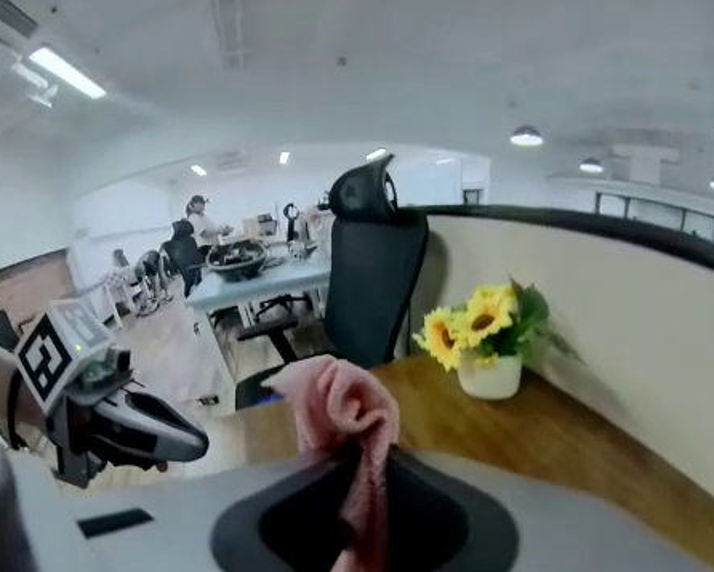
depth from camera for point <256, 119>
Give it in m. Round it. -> 3.1 m
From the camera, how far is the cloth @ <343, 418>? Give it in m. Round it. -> 0.1 m
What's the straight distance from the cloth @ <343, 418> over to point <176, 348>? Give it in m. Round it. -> 3.0 m
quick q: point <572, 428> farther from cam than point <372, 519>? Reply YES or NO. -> YES
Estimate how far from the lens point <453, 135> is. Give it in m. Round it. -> 3.8 m
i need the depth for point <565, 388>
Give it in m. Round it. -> 0.3 m
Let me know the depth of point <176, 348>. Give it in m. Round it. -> 2.3 m
